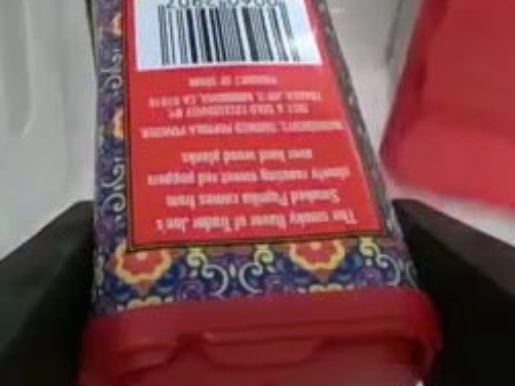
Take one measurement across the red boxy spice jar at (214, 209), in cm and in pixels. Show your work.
Actual size ≈ 4.0 cm
Opposite edges: (97, 209), (390, 209)
Size in the image = 390 - 97 = 293 px
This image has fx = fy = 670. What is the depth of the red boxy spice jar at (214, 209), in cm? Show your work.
Distance = focal length × actual size / size in the image = 670 × 4.0 / 293 = 9.1 cm
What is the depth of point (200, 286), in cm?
8.3
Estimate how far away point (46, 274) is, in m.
0.078
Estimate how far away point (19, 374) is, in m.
0.063
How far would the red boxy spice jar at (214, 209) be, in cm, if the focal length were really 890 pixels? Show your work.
Distance = focal length × actual size / size in the image = 890 × 4.0 / 293 = 12.2 cm
